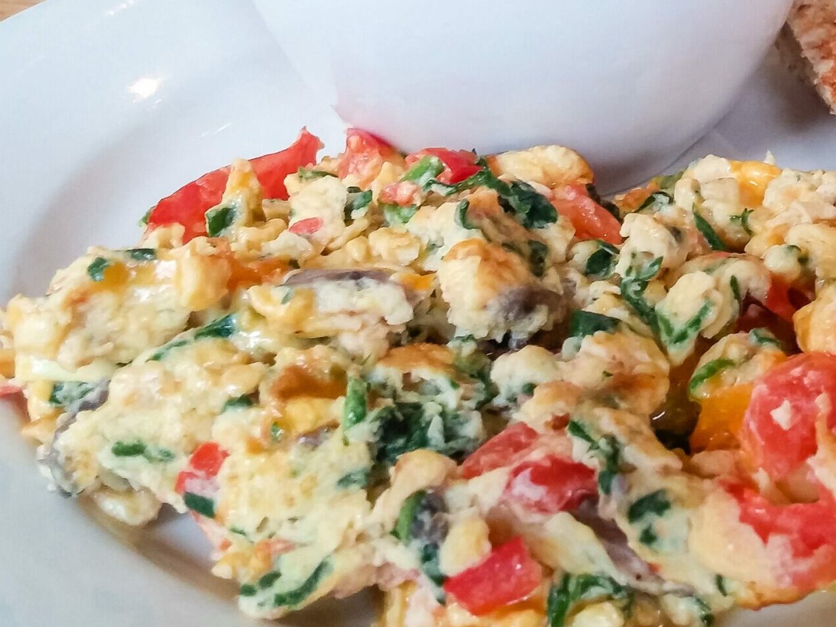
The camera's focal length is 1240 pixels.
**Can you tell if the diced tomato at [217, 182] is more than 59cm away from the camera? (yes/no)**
No.

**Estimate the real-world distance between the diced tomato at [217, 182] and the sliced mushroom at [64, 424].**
Around 7cm.

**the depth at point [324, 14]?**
Around 22cm.

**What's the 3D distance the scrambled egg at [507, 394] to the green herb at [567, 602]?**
Around 3cm.

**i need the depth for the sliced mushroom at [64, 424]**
Around 21cm.

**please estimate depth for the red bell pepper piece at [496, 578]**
Around 18cm.

